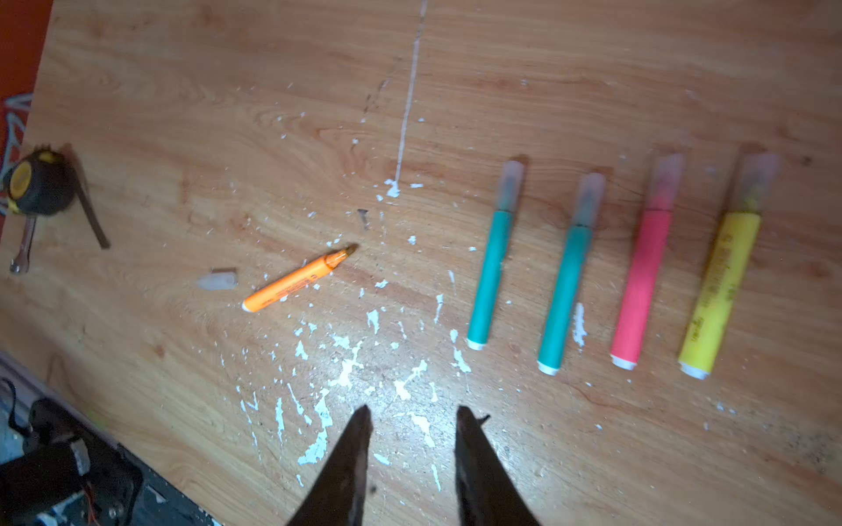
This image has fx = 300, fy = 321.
Q1. Suppose the image is rotated 180 degrees. Which of the orange pen at column 273, row 293 or the pink pen at column 668, row 170 would end up nearer the bottom edge?
A1. the pink pen

Q2. Is the claim 'the orange pen at column 273, row 293 is not on the right side of the photo' correct?
A2. yes

Q3. Asked which side of the yellow pen at column 741, row 222 the teal pen at column 592, row 187 is on, which answer would be a lie, left or right?
A3. right

Q4. Sweeping the orange pen at column 273, row 293 closer to the teal pen at column 592, row 187: fingers go on which side of the orange pen at column 273, row 293, right or left, in the camera view?
A4. left

Q5. If this photo were flipped upside down, would the orange pen at column 273, row 293 appear below the teal pen at column 592, row 187?
A5. no

Q6. If this image is rotated 90 degrees counterclockwise, would the pink pen at column 668, row 170 end up below or above the gripper?
A6. above

